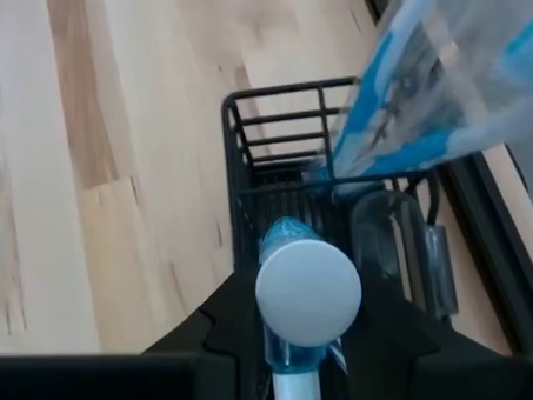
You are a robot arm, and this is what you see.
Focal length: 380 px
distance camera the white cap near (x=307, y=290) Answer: 0.078 m
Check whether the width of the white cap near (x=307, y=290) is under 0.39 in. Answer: no
